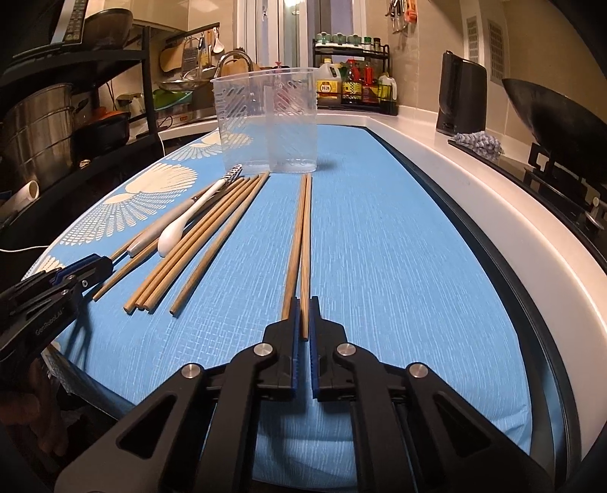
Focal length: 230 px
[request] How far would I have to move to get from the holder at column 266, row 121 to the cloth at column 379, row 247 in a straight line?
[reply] About 23.3 centimeters
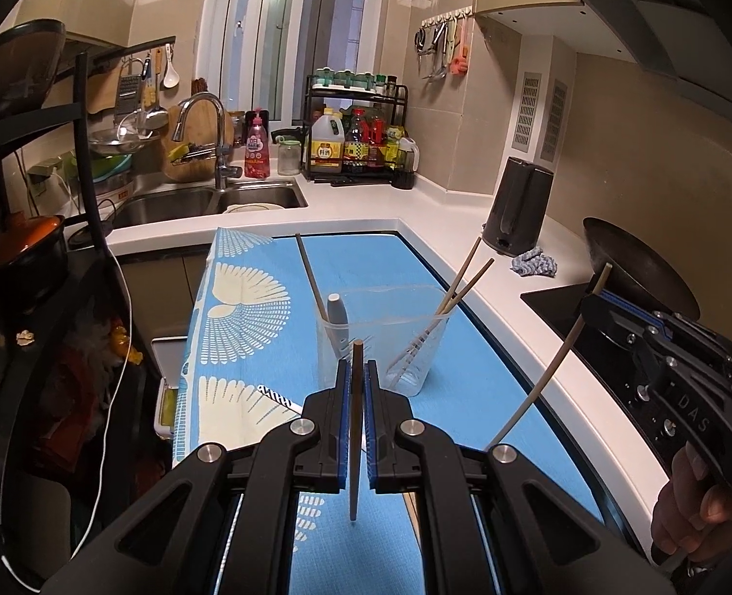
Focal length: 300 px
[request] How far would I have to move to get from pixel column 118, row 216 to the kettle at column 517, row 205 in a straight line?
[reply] About 117.8 centimeters
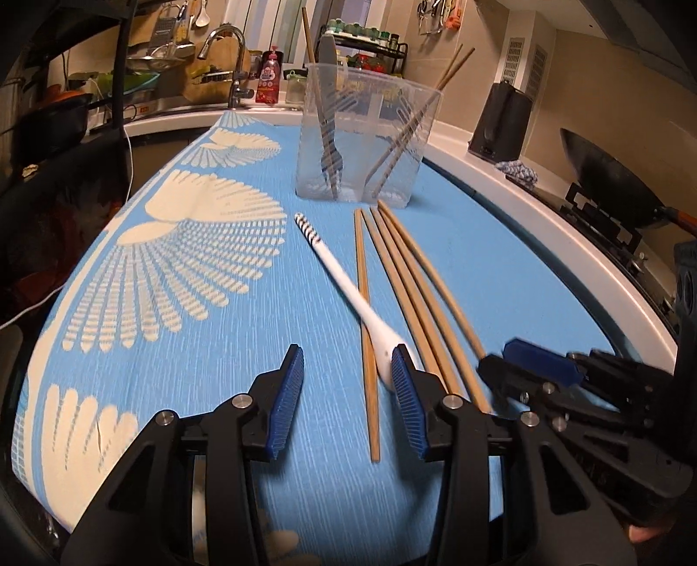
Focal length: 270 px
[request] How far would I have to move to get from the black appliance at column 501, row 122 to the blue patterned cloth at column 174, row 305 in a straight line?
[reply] About 76.0 centimeters
